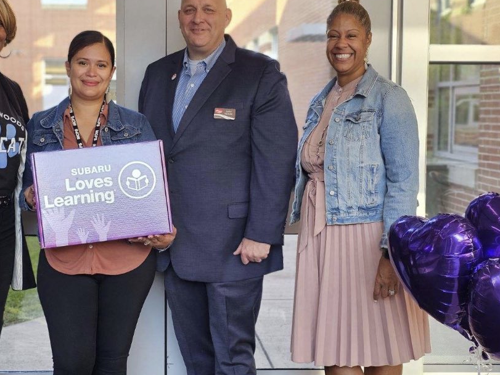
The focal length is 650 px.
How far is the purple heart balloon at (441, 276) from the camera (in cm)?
189.2
